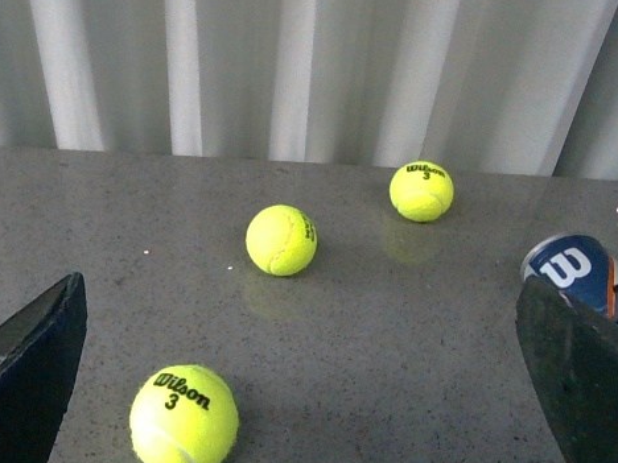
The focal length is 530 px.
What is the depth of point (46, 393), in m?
0.084
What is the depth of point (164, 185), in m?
0.646
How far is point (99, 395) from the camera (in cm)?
38.5
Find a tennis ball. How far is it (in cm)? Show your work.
Pixel: (184, 416)
Endpoints: (130, 422), (238, 422)
Size in pixels = 238 - 130 = 108 px
Real size ≈ 6.7 cm
Depth = focal length * real size / size in pixels = 530 * 6.7 / 108 = 32.9 cm
